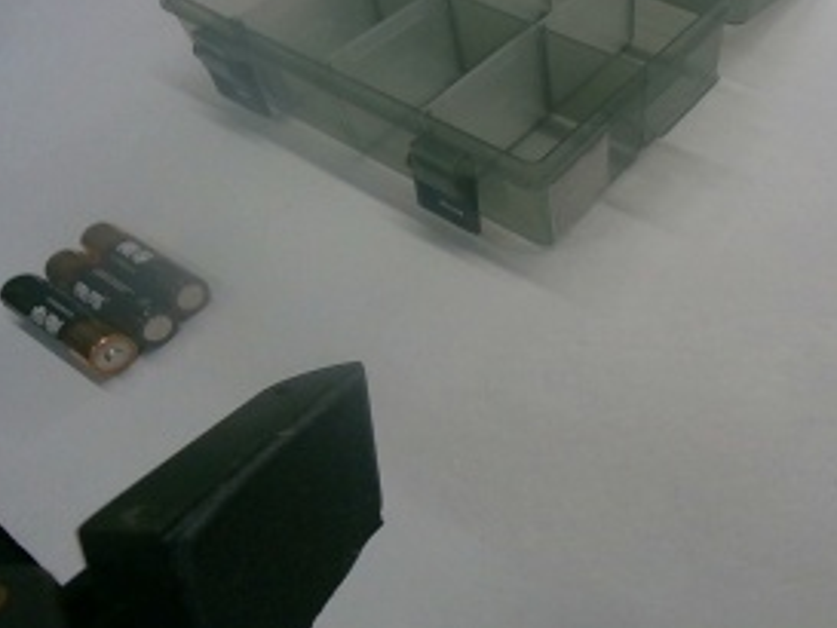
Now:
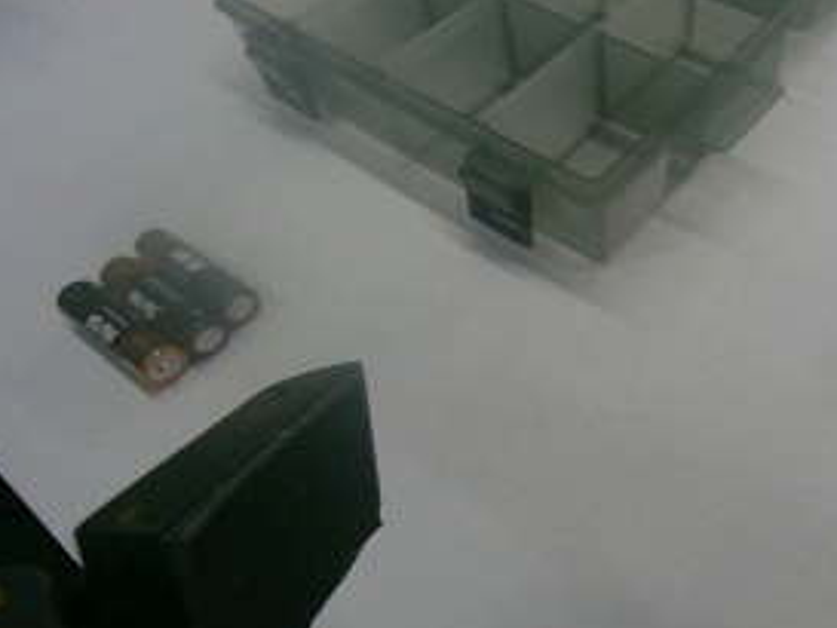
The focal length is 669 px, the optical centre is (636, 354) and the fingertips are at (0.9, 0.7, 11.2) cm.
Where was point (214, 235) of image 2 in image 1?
[162, 228]
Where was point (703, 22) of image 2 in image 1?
[644, 21]
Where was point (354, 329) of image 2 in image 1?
[306, 316]
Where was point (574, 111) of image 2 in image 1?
[521, 104]
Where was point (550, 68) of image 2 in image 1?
[493, 60]
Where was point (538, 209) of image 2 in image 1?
[484, 196]
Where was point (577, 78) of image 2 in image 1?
[522, 71]
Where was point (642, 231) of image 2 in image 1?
[587, 216]
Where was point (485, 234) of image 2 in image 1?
[435, 222]
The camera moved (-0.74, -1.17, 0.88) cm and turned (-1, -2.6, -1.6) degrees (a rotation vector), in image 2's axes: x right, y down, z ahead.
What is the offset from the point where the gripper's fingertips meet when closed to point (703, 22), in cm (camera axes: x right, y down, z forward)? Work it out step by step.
In image 1: (644, 21)
Lens distortion: small
Without the rotation = (644, 21) rotated by (1, 2.6, 1.6) degrees = (684, 6)
Disparity in x = 684 - 703 = -19 px
Pixels from centre = 684 - 636 = 48 px
Depth = (focal length × move right - pixels from centre × move ahead) / disparity = (669 × (-0.74) - 48 × 0.88) / (-19) = (-495.06 - 42.24) / (-19) = -537.3 / (-19) = 28.3 cm
Right of the camera = (x - centre x) × depth / focal length = (703 - 636) × 28.3 / 669 = 2.8 cm
Down from the camera = (y - centre y) × depth / focal length = (22 - 354) × 28.3 / 669 = -14.0 cm
Offset = (right, down, depth) - fingertips = (2.8, -14.0, 28.3) - (0.9, 0.7, 11.2) = (1.9, -14.7, 17.1) cm
Is that point where the fingertips would close? no
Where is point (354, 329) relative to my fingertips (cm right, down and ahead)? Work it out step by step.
In image 1: (306, 316)
Lens distortion: small
Without the rotation = (306, 316) rotated by (1, 2.6, 1.6) degrees = (344, 297)
Disparity in y = 297 - 329 = -32 px
Pixels from centre = 297 - 354 = -57 px
Depth = (focal length × move down - pixels from centre × move ahead) / disparity = (669 × (-1.17) - (-57) × 0.88) / (-32) = (-782.73 - (-50.16)) / (-32) = -732.57 / (-32) = 22.9 cm
Right of the camera = (x - centre x) × depth / focal length = (354 - 636) × 22.9 / 669 = -9.7 cm
Down from the camera = (y - centre y) × depth / focal length = (329 - 354) × 22.9 / 669 = -0.9 cm
Offset = (right, down, depth) - fingertips = (-9.7, -0.9, 22.9) - (0.9, 0.7, 11.2) = (-10.6, -1.6, 11.7) cm
Is that point where the fingertips would close? no
